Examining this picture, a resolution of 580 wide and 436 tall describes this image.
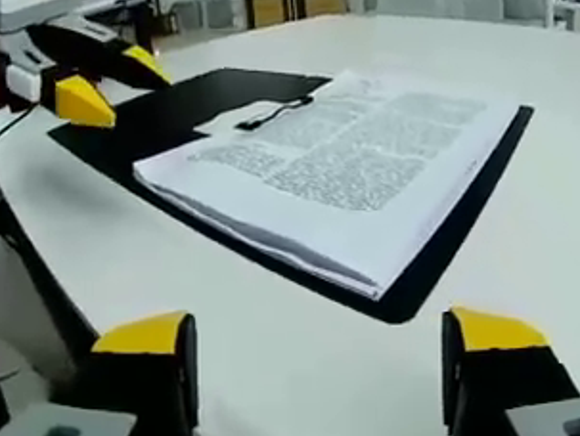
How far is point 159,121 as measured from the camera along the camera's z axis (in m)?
0.435

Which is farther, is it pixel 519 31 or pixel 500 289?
pixel 519 31

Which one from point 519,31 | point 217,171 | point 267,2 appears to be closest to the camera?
point 217,171

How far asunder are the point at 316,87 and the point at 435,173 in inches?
11.45

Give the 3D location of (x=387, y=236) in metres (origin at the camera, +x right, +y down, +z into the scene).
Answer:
(0.048, 0.010, 0.194)

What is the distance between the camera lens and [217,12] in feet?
17.873

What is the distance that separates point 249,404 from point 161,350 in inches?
2.52

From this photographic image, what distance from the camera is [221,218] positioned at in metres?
0.232

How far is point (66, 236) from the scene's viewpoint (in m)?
0.247

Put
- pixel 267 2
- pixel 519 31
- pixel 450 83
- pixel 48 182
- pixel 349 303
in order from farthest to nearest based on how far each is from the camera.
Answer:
1. pixel 267 2
2. pixel 519 31
3. pixel 450 83
4. pixel 48 182
5. pixel 349 303

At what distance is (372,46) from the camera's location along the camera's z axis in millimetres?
699

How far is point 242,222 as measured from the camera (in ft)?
0.721

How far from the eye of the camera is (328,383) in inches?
5.68

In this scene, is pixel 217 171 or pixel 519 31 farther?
pixel 519 31

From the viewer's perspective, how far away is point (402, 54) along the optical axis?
623mm

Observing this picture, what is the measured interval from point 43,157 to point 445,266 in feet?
1.324

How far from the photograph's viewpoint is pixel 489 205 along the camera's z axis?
0.746 feet

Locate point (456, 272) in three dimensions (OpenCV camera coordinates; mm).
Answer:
(80, 29, 185)

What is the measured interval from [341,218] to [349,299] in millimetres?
48

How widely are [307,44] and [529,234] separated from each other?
695 millimetres

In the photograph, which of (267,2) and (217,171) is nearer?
(217,171)

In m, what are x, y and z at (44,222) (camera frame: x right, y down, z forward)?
(-0.184, 0.012, 0.264)

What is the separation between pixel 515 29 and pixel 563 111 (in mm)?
696
